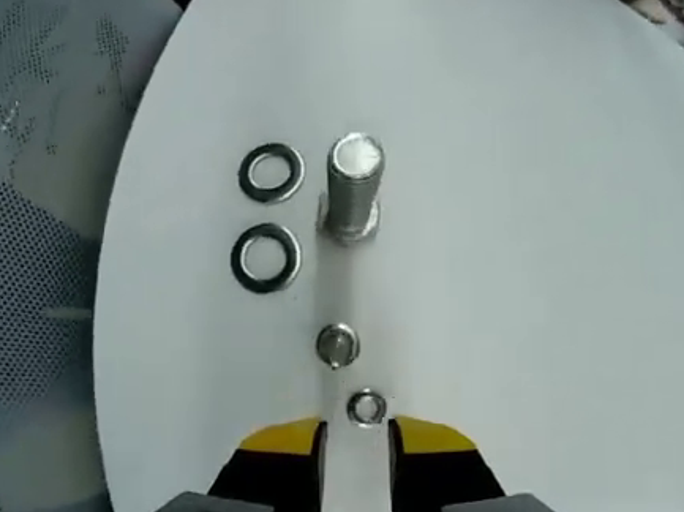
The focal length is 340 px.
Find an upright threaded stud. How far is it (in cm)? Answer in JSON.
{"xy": [353, 187], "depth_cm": 11.0}
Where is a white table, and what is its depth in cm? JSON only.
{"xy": [572, 177], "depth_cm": 18.2}
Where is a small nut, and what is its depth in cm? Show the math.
Pixel: (367, 406)
Endpoints: (346, 408), (386, 408)
Size in the image = 386 − 346 = 40 px
True size ≈ 2.0 cm
Depth = focal length × true size ÷ size in the image = 340 × 2.0 ÷ 40 = 17.0 cm
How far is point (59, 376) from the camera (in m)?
0.160
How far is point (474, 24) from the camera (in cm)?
20.5
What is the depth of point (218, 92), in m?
0.189
